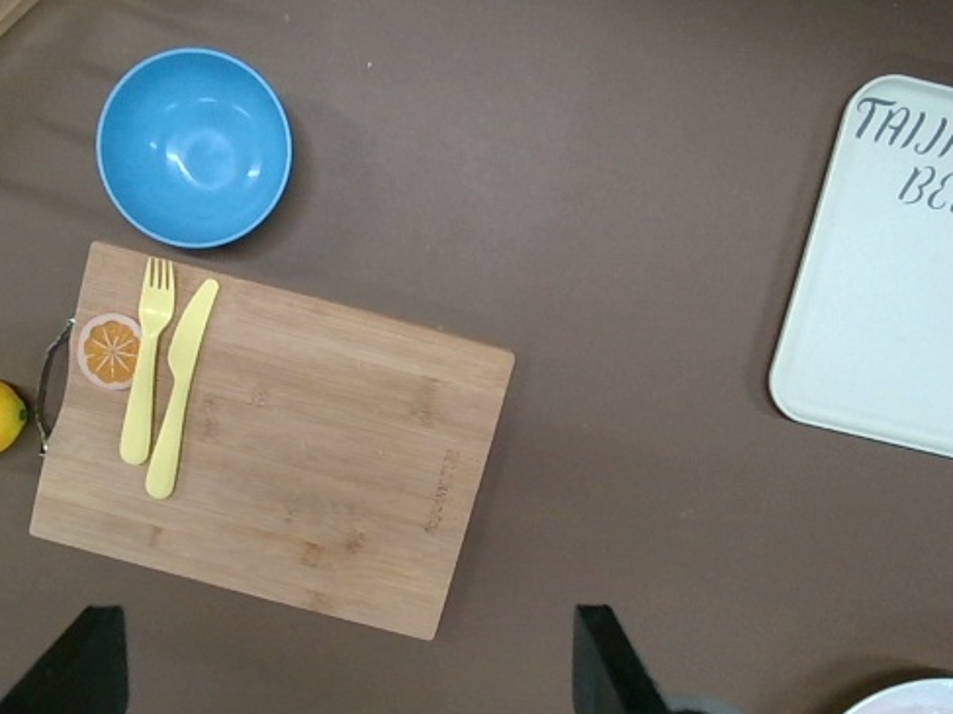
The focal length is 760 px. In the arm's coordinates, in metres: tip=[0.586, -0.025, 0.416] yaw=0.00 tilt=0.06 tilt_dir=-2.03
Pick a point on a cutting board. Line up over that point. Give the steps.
Cutting board: pixel (339, 423)
Going straight down, the gripper lands at: (400, 341)
Gap right in the image ≈ -0.048 m
Gap up in the image ≈ -0.062 m
Image right, in the arm's axes = (cos(yaw), sin(yaw)) = (cos(0.00), sin(0.00)) = (1.000, 0.000)
Image up, in the arm's axes = (-sin(yaw), cos(yaw)) = (0.000, 1.000)
Move = gap right * image right + gap up * image up = -0.048 * (1.000, 0.000) + (-0.062) * (0.000, 1.000) = (-0.048, -0.062) m
New position = tip + move = (0.586, -0.025) + (-0.048, -0.062) = (0.538, -0.087) m
Distance to move = sqrt((-0.048)^2 + (-0.062)^2) = 0.078 m
Lined up before the move (within 0.02 m)? 0.078 >= 0.02, so no
